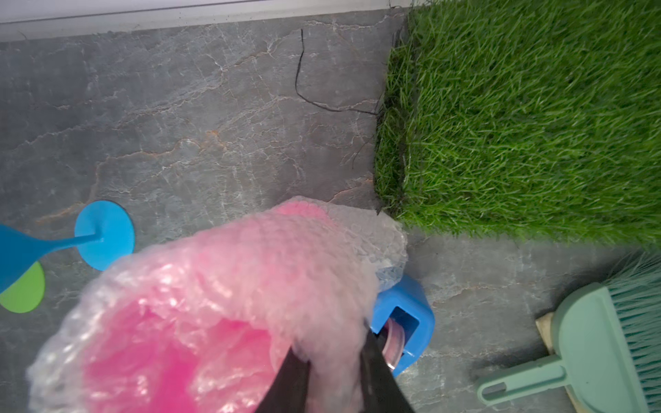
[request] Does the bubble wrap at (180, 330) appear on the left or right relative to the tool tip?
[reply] It's left for the bubble wrap at (180, 330).
